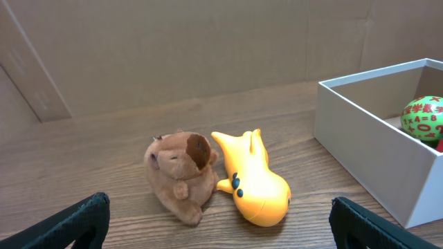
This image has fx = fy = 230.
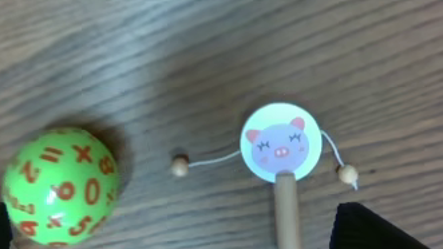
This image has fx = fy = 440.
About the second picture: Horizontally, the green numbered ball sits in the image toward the left.
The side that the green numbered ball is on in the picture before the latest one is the right.
